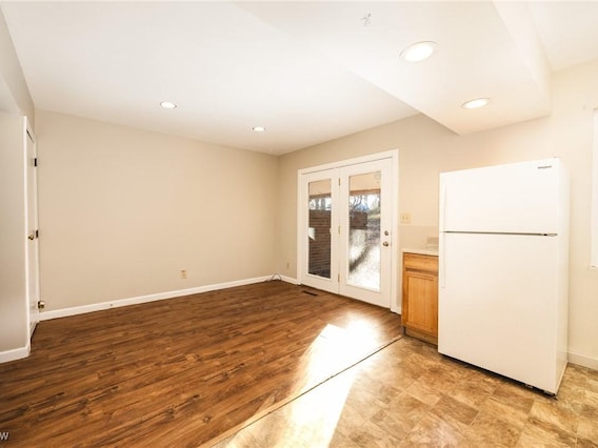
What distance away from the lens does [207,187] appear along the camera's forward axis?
4351 millimetres

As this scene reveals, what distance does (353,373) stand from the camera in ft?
6.84

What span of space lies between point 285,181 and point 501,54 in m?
3.89

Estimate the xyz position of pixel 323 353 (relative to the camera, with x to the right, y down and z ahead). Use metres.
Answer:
(0.21, 1.17, 2.38)

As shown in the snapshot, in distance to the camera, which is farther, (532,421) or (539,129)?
(539,129)

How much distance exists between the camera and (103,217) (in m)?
3.40

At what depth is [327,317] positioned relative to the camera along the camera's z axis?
328cm

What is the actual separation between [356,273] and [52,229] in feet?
13.2

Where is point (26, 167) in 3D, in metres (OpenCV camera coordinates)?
(-2.43, -0.50, 2.25)

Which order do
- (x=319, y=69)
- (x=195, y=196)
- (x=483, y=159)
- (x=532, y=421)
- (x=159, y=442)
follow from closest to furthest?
(x=159, y=442)
(x=532, y=421)
(x=319, y=69)
(x=483, y=159)
(x=195, y=196)

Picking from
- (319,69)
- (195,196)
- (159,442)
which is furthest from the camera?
(195,196)

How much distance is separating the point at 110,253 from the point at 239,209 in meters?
2.08

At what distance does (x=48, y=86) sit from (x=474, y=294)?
169 inches

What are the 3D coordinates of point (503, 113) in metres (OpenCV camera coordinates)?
(1.75, -0.95, 2.36)

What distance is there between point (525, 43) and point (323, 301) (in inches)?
131

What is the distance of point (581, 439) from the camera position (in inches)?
60.5

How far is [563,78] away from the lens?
7.74 ft

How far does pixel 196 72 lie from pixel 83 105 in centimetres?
166

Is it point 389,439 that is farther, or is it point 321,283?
point 321,283

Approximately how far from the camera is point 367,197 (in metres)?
3.89

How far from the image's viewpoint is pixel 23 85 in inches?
89.6

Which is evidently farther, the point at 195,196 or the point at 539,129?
the point at 195,196

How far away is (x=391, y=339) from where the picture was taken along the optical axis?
2723 millimetres
